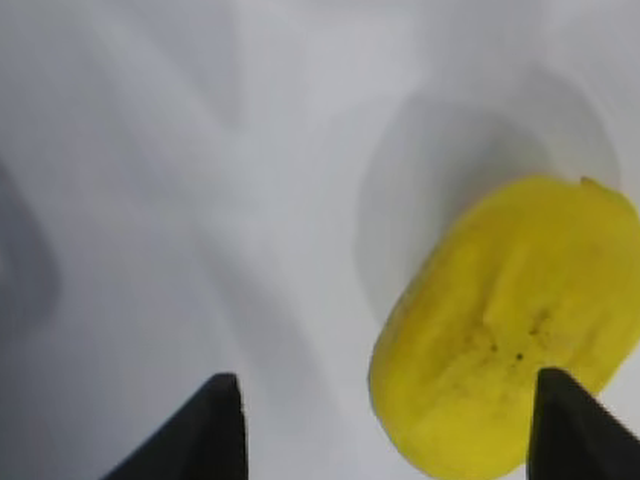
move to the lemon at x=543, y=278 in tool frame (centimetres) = right 3, then up 1, then forward 3
